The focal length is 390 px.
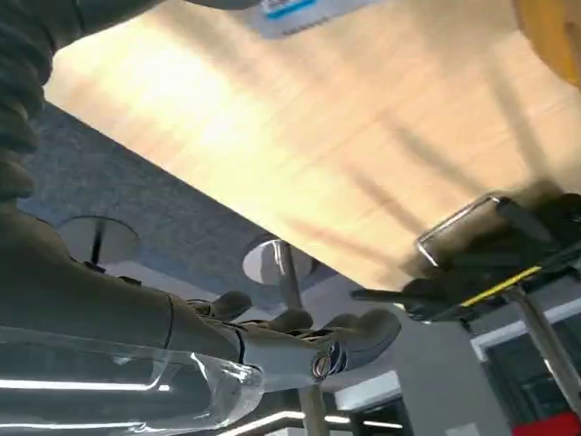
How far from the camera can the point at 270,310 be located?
198.5 centimetres

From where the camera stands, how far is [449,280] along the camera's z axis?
0.368 m

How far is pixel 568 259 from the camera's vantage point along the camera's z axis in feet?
1.077

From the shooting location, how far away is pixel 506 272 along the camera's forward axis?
13.17 inches

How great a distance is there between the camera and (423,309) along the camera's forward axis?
380mm

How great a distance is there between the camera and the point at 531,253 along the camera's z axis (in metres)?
0.321

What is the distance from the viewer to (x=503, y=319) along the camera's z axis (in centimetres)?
252.1

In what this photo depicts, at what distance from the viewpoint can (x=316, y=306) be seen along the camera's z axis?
77.44 inches

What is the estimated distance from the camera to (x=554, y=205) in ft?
1.073
